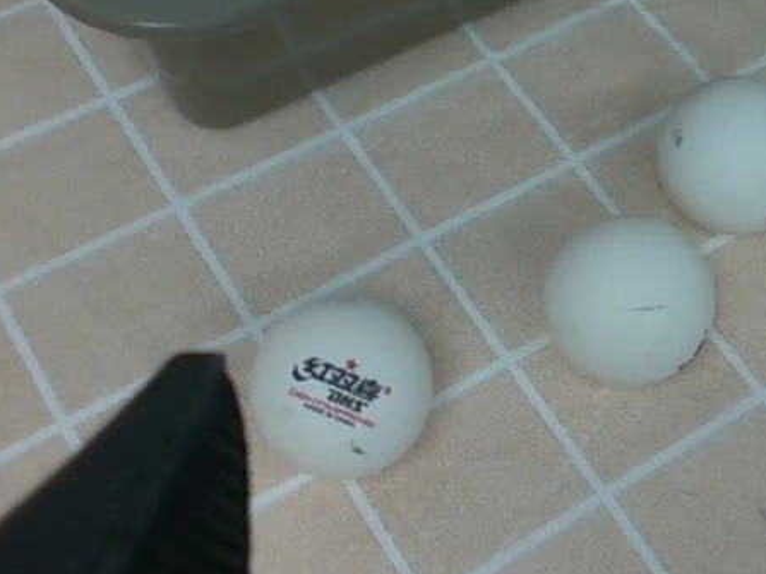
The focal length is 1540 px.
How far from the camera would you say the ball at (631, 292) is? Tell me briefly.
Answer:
About 33.8 cm.
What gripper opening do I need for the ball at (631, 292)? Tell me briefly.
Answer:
Around 3.9 cm across.
